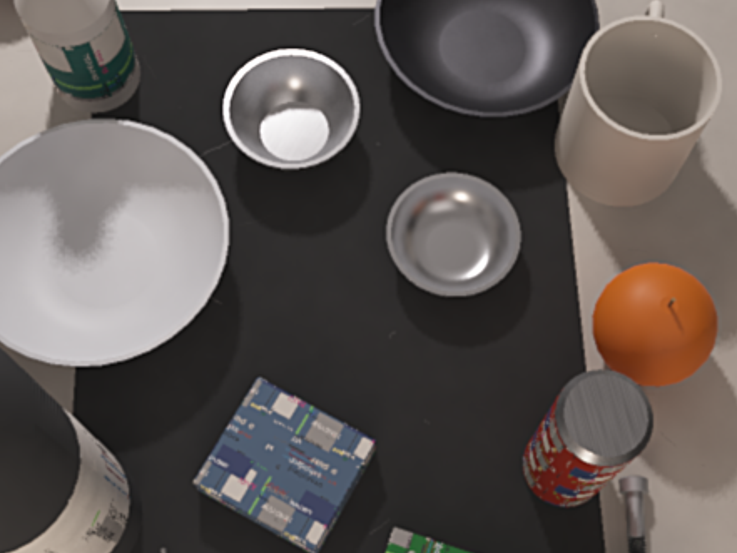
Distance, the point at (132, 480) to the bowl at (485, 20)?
approx. 417 millimetres
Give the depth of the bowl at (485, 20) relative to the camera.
approx. 807 millimetres
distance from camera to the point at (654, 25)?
approx. 703 millimetres
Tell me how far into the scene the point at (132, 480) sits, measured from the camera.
approx. 674 millimetres
